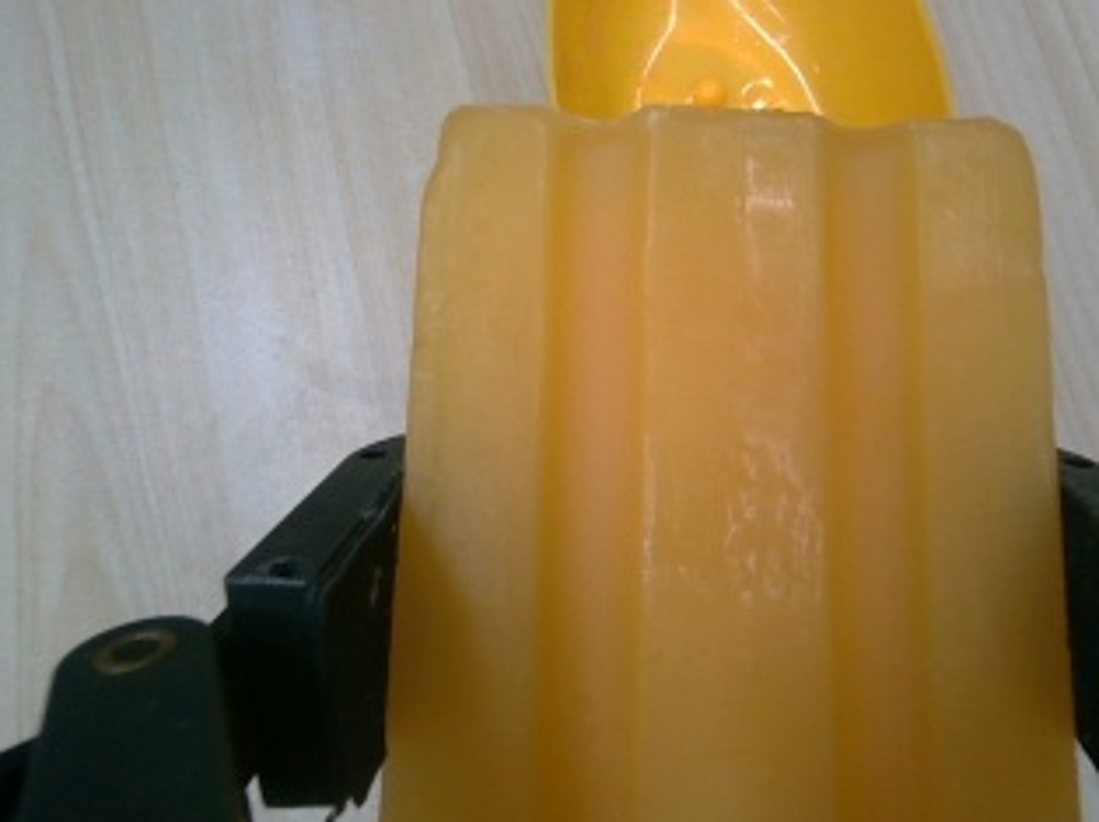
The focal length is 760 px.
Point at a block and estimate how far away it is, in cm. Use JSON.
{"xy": [736, 508], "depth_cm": 7.5}
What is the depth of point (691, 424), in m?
0.076
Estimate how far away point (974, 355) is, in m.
0.078
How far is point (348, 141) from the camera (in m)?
0.206
